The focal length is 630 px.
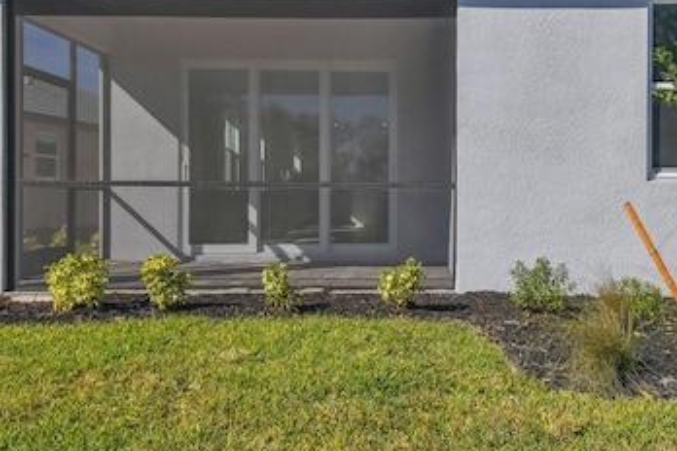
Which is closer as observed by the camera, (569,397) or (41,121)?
(569,397)

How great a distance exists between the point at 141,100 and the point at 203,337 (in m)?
5.17

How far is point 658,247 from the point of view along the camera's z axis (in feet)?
19.3

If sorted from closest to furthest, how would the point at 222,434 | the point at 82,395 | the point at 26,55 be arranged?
the point at 222,434 → the point at 82,395 → the point at 26,55

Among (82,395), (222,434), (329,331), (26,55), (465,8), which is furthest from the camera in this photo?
(26,55)

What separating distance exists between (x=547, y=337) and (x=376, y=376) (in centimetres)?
157

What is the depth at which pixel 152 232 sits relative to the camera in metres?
9.12

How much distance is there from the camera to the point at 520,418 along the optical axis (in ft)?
10.8

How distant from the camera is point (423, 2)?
6.30 meters

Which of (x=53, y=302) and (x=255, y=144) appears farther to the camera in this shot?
(x=255, y=144)

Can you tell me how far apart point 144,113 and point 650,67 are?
6667 mm

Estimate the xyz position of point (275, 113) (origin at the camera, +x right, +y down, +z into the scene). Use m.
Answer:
(-0.86, -1.61, 9.17)

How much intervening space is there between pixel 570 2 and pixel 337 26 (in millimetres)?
3244

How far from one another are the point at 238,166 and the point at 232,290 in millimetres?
2923

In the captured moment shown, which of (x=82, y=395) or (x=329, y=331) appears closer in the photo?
(x=82, y=395)

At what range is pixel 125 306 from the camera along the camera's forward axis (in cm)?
620

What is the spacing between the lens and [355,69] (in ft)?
29.4

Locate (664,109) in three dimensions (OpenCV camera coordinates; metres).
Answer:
(3.28, -1.16, 5.89)

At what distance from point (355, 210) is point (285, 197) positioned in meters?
1.00

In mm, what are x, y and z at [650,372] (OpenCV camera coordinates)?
(2018, 951, 3874)

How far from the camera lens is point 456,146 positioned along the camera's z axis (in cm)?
620

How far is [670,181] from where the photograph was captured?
19.1 feet

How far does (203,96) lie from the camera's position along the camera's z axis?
30.3ft
